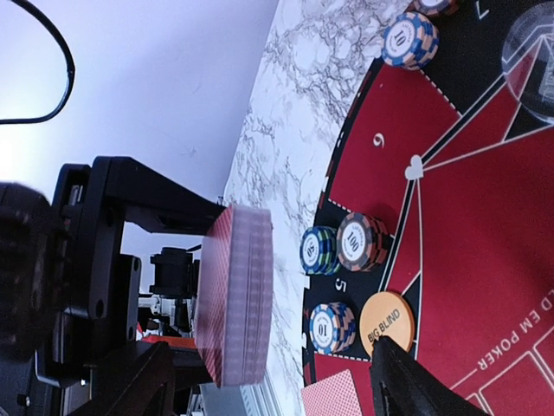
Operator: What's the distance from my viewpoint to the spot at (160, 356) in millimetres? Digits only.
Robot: 83
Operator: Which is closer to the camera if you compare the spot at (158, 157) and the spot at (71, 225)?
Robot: spot at (71, 225)
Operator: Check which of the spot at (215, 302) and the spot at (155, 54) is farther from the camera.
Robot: spot at (155, 54)
